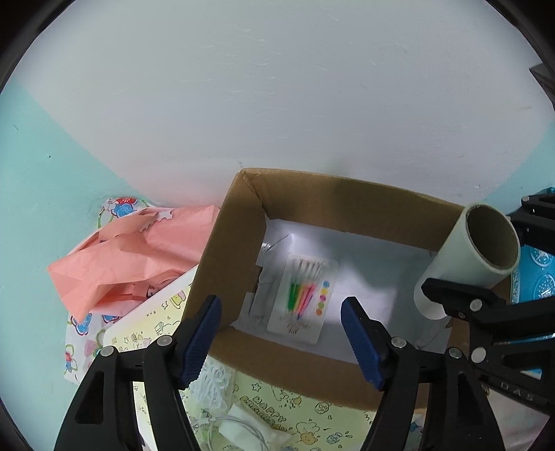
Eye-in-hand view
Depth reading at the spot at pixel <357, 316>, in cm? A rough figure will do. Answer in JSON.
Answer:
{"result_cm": 10}
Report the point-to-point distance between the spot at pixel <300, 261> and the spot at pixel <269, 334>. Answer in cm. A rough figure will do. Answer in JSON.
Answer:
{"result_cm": 11}
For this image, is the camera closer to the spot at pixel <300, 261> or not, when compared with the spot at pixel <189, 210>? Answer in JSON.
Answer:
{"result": true}
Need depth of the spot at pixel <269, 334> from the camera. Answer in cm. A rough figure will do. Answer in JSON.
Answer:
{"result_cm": 28}
